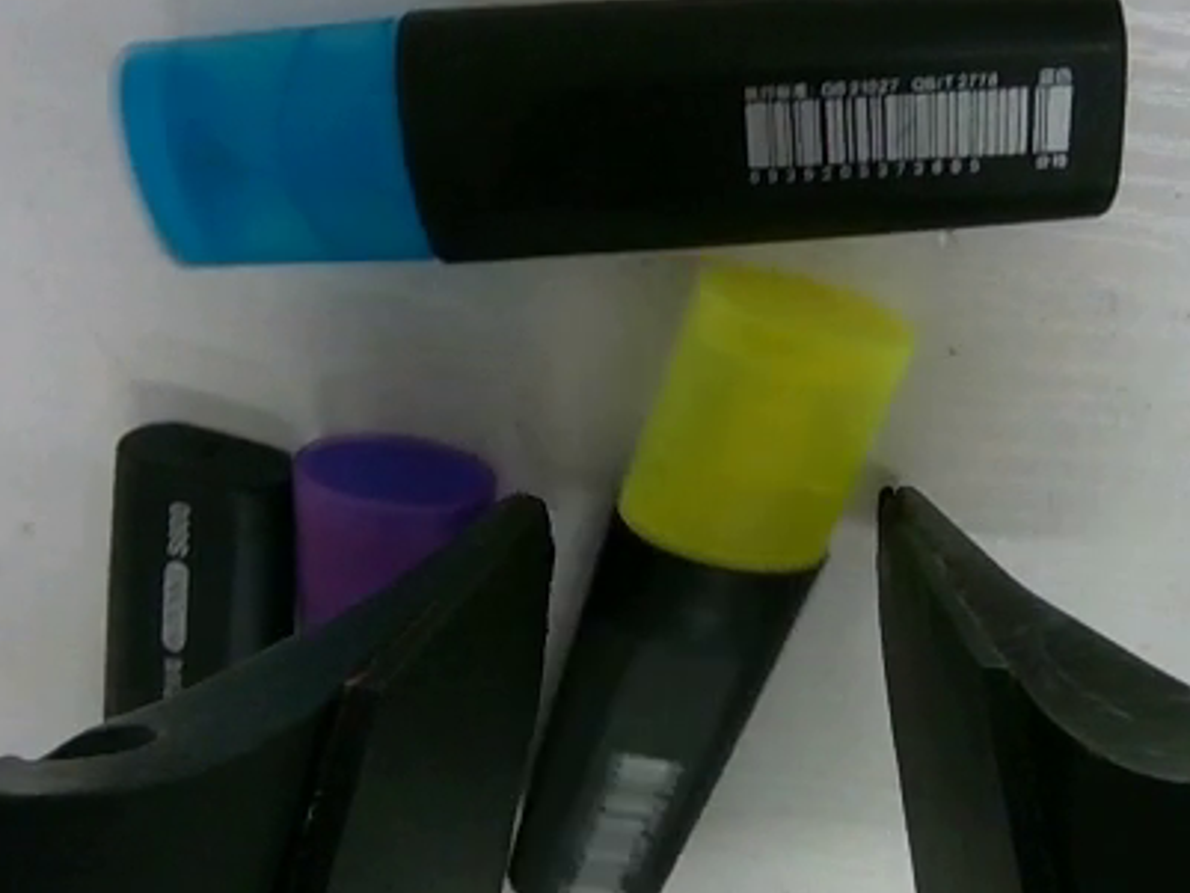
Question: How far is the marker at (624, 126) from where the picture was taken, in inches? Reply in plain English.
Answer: The estimated depth of the marker at (624, 126) from the camera is 4.6 inches.

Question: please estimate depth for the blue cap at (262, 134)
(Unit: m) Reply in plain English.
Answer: The camera sees the blue cap at (262, 134) at a depth of 0.121 meters.

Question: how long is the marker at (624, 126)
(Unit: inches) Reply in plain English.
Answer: The physical length of the marker at (624, 126) comes to roughly 4.0 inches.

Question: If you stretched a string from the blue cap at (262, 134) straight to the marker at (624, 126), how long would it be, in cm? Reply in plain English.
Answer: The blue cap at (262, 134) and the marker at (624, 126) sit about 3.8 centimeters from each other.

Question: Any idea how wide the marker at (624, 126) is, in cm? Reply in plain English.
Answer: The estimated width of the marker at (624, 126) is 2.4 centimeters.

